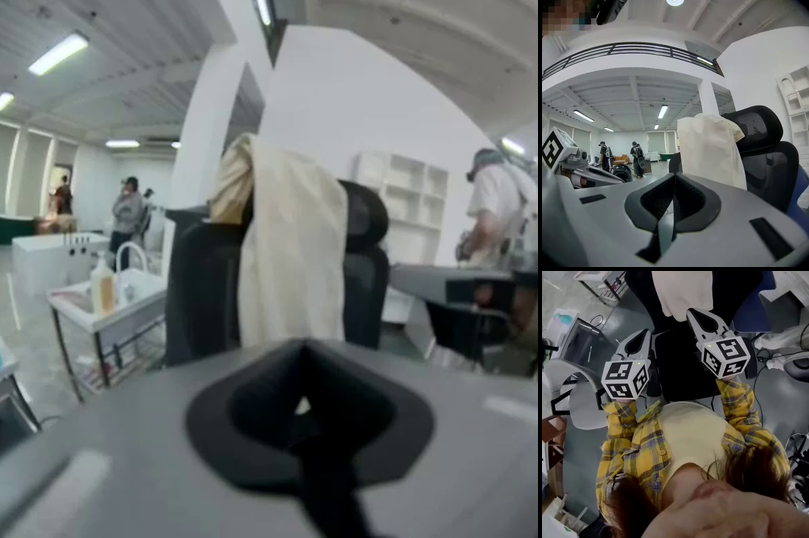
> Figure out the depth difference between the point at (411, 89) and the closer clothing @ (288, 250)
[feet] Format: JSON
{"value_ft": 4.0}
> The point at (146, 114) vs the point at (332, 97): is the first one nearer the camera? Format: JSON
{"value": false}
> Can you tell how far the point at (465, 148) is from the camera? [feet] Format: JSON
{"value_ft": 5.0}
